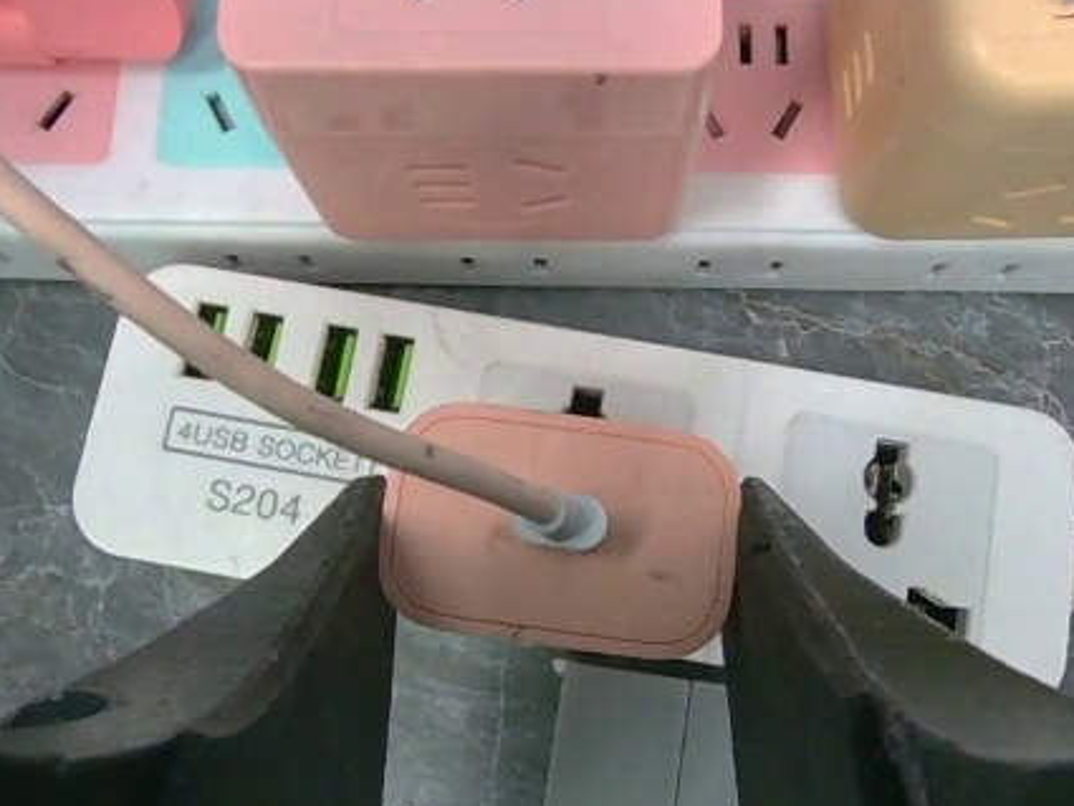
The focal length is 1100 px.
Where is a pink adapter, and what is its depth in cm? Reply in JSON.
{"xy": [466, 44], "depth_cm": 12.6}
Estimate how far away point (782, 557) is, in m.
0.112
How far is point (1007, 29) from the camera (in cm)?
12.6
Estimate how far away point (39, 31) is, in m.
0.176
